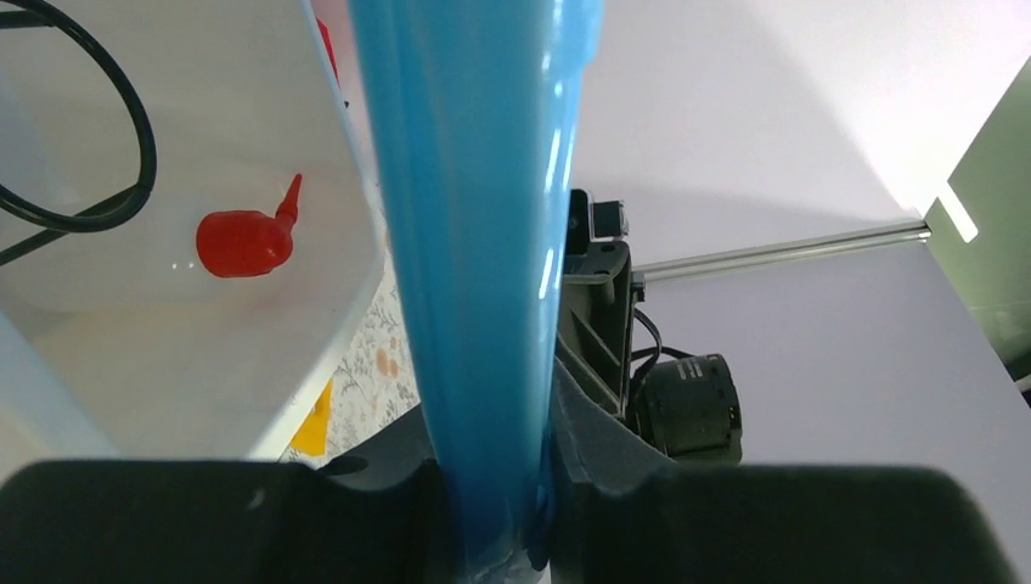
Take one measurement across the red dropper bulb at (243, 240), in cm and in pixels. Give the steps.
True size ≈ 5.0 cm
Edge pixels: (200, 260), (297, 217)
Size in the image = sqrt((297 - 200)^2 + (260 - 217)^2) = 106 px
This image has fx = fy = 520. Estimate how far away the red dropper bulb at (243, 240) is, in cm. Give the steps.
Depth = focal length * true size / size in the image = 520 * 5.0 / 106 = 24.5 cm
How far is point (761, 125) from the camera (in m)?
0.757
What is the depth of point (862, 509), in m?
0.032
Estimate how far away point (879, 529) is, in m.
0.031
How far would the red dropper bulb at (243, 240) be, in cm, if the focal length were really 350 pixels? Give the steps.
Depth = focal length * true size / size in the image = 350 * 5.0 / 106 = 16.5 cm
